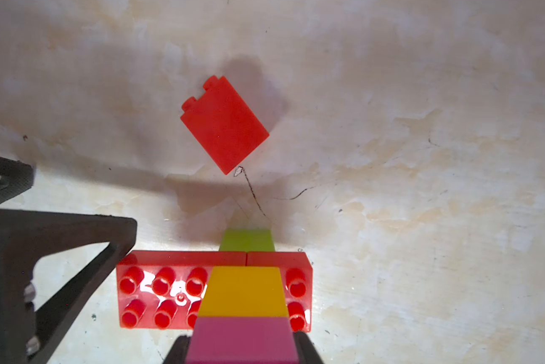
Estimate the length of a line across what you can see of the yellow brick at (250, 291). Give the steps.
Physical size ~ 3.1 cm
Edges: (205, 291), (284, 291)
Size in the image = 284 - 205 = 79 px
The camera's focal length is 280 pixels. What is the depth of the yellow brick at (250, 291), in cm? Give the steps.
Distance from the camera = focal length * physical size / size in the image = 280 * 3.1 / 79 = 11.0 cm
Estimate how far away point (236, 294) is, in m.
0.109
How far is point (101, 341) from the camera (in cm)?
20.9
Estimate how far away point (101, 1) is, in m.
0.176
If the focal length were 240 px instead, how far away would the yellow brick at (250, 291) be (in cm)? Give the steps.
Distance from the camera = focal length * physical size / size in the image = 240 * 3.1 / 79 = 9.4 cm
